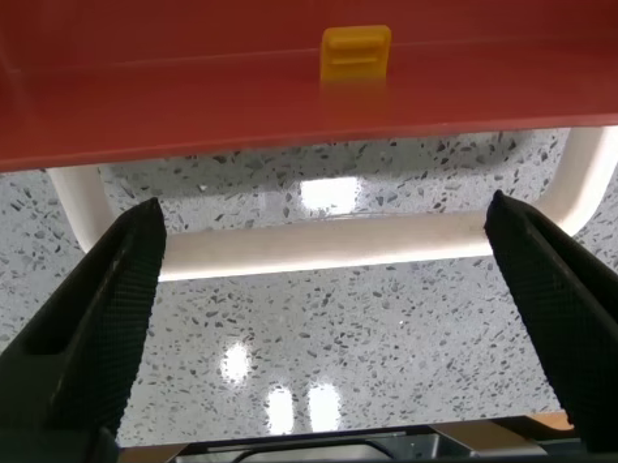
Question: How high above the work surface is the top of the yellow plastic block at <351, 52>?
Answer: 3 centimeters

